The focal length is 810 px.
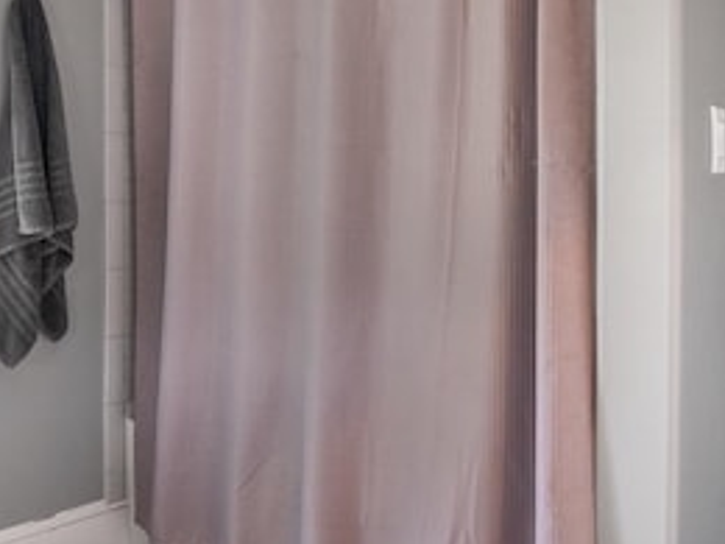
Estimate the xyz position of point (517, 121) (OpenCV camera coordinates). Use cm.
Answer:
(29, -29, 158)

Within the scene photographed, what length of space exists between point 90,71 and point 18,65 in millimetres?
275

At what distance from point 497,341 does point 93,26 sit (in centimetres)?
149

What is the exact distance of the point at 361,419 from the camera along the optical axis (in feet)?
6.06

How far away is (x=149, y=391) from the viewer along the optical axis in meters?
2.33

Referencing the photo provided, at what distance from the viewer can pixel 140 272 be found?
232cm

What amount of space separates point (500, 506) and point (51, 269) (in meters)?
1.30

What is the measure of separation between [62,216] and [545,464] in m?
1.36

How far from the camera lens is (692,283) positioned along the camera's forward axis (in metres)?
1.46

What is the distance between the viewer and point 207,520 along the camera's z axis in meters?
2.18

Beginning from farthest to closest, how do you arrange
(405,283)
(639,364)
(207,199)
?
1. (207,199)
2. (405,283)
3. (639,364)

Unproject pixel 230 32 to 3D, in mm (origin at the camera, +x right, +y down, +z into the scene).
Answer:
(-345, -619, 2020)

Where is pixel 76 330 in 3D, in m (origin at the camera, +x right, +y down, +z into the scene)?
(-0.84, 0.17, 2.31)

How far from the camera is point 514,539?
1.65 metres

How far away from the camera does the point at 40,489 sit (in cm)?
225

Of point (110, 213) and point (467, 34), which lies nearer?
point (467, 34)

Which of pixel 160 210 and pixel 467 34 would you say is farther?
pixel 160 210

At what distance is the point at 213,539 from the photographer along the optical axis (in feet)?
7.11

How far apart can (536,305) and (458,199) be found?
0.26 meters

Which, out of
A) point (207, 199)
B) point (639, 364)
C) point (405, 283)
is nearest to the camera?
point (639, 364)

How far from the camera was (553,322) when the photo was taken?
1494 mm

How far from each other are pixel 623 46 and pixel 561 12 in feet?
0.46
